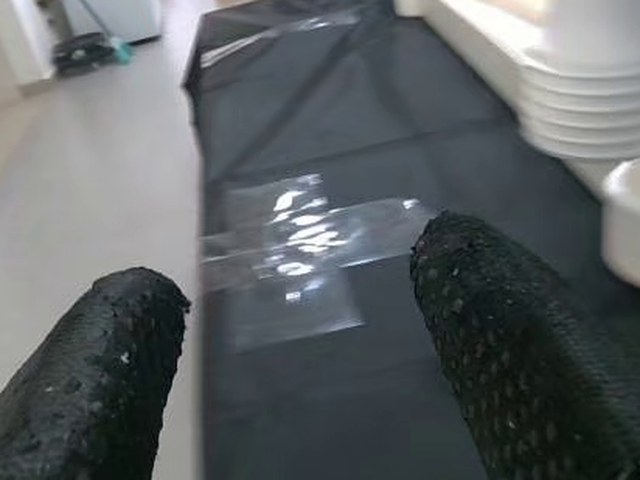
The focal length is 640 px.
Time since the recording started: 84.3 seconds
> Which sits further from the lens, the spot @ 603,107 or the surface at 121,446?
the spot @ 603,107
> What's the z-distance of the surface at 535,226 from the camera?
34.0 cm
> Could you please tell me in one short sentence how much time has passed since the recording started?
84.3 seconds have passed since the recording started.
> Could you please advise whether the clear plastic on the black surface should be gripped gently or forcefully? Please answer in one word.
Gently
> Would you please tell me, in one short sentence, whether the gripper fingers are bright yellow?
No, the gripper fingers are black.
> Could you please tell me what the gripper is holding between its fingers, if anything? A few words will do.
Nothing, it is empty
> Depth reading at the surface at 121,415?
6.9 cm
